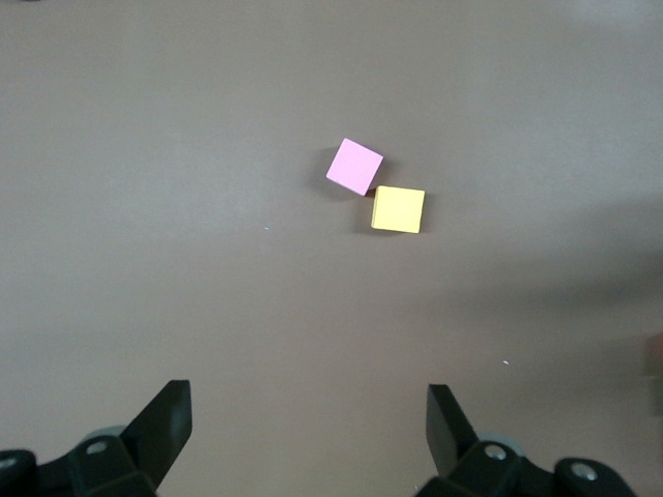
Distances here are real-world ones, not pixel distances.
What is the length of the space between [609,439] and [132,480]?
789 millimetres

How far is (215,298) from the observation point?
0.646m

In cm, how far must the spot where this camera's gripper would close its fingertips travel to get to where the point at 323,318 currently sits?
48.0

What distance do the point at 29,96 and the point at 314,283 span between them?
1.749 feet

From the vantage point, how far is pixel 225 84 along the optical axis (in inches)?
24.03

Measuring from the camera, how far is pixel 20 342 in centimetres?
66.5

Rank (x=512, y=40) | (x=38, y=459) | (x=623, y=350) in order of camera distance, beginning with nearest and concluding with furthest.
(x=512, y=40), (x=623, y=350), (x=38, y=459)

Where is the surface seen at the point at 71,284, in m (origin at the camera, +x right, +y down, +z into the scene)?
(-0.430, 0.051, 0.652)

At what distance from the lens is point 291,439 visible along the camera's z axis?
666mm

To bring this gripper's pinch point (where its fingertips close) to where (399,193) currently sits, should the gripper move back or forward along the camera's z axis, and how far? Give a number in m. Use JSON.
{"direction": "forward", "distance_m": 0.396}

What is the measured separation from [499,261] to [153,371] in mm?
588

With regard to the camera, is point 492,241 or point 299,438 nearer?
point 492,241

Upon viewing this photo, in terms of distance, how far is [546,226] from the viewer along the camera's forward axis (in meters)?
0.616

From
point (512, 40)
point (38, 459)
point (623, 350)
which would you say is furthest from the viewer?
point (38, 459)

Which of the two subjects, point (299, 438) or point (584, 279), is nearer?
point (584, 279)

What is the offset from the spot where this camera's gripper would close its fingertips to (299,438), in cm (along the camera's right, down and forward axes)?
(-4.8, 24.7, 50.1)

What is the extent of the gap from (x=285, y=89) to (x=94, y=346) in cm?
52.0

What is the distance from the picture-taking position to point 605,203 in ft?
1.998

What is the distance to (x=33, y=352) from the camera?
2.186 feet

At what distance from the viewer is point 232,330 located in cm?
65.0

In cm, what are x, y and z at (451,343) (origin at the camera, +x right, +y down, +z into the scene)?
(18.6, 14.4, 64.0)

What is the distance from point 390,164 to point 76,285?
543 mm

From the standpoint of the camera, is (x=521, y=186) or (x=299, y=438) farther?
(x=299, y=438)

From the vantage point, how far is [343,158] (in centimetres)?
55.3

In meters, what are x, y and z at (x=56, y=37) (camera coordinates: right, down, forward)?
(-0.428, -0.331, 0.612)

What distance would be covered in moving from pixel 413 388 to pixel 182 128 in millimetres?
551

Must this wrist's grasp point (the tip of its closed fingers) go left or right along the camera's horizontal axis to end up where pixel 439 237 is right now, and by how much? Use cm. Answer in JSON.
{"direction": "right", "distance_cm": 17.3}
